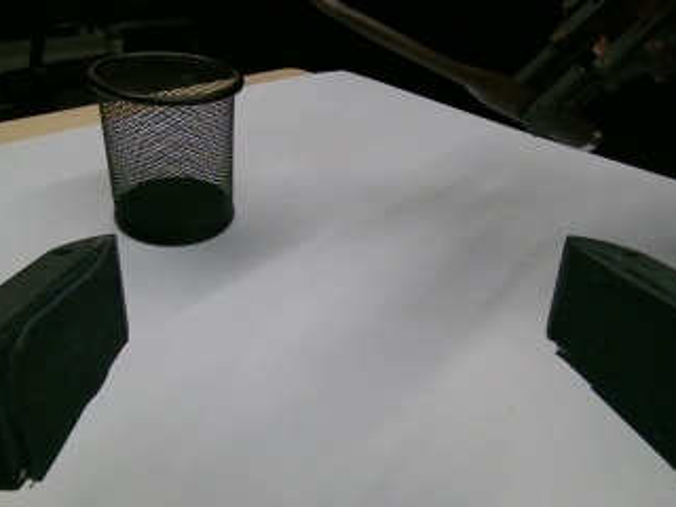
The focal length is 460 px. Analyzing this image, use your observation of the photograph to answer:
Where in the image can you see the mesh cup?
(167, 148)

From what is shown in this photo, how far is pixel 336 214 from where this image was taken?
355 mm

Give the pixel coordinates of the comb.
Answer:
[432, 53]

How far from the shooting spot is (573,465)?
0.21m

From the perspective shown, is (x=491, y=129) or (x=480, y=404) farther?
(x=491, y=129)

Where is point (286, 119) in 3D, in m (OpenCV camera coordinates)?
(-0.057, -0.146, 0.496)

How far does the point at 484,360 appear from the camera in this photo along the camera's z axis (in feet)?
0.84

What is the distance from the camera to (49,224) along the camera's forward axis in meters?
0.29

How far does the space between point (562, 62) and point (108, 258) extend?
11.48 inches

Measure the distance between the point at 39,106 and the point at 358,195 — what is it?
918 millimetres

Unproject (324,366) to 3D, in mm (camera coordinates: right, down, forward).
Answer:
(-7, 58, 234)

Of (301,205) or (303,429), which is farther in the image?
(301,205)

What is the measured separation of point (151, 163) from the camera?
25.8 cm

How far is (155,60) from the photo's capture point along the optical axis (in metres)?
0.29

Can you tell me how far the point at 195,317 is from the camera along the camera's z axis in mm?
248

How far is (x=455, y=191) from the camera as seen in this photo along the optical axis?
41.4 cm

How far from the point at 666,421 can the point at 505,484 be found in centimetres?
14.5

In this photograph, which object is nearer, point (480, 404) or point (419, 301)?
point (480, 404)

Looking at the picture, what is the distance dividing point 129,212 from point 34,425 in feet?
0.80
